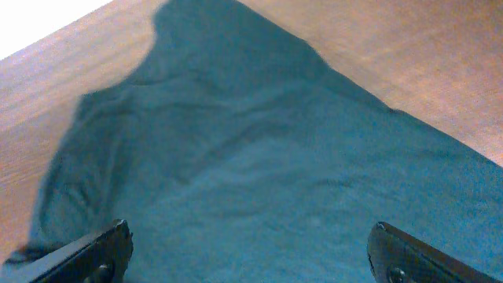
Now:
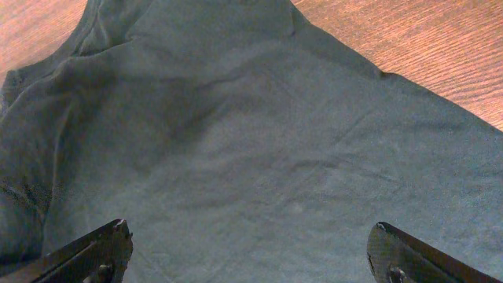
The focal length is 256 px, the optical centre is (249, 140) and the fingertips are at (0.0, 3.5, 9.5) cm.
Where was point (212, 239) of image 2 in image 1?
[239, 245]
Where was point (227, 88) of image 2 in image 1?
[261, 116]
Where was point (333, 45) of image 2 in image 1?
[350, 85]
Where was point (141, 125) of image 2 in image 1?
[184, 143]
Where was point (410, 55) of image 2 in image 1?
[415, 97]
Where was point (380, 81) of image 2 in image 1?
[388, 116]
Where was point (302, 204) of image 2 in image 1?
[321, 218]
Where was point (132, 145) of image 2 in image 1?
[175, 159]
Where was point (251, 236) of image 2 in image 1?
[274, 244]
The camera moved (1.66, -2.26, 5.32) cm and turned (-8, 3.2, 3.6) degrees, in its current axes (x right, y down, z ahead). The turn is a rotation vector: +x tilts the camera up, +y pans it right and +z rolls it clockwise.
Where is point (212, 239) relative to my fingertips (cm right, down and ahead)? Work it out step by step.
In image 1: (239, 245)
Lens distortion: small
Corrected for the turn = (239, 245) rotated by (8, -3.2, -3.6) degrees = (231, 206)
Shift in y = 206 - 239 = -33 px
Pixels from centre = 206 - 140 = 66 px
Depth = (focal length * move down - pixels from centre * move ahead) / shift = (256 * (-2.26) - 66 * 5.32) / (-33) = (-578.56 - 351.12) / (-33) = -929.68 / (-33) = 28.2 cm
Right of the camera = (x - centre x) * depth / focal length = (212 - 249) * 28.2 / 256 = -4.1 cm
Down from the camera = (y - centre y) * depth / focal length = (239 - 140) * 28.2 / 256 = 10.9 cm
Offset = (right, down, depth) - fingertips = (-4.1, 10.9, 28.2) - (0.0, 3.5, 9.5) = (-4.1, 7.4, 18.7) cm
Would the fingertips close on that exact spot? no
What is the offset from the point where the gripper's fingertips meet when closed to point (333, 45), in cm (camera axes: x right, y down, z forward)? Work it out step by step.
In image 1: (350, 85)
Lens distortion: small
Corrected for the turn = (350, 85) rotated by (8, -3.2, -3.6) degrees = (333, 42)
Shift in y = 42 - 45 = -3 px, too small to triangulate
Depth by eye ≈ 26.3 cm
Right of the camera ≈ 8.7 cm
Down from the camera ≈ -9.9 cm
Offset = (right, down, depth) - fingertips = (8.7, -9.9, 26.3) - (0.0, 3.5, 9.5) = (8.7, -13.4, 16.8) cm
Would the fingertips close on that exact spot? no
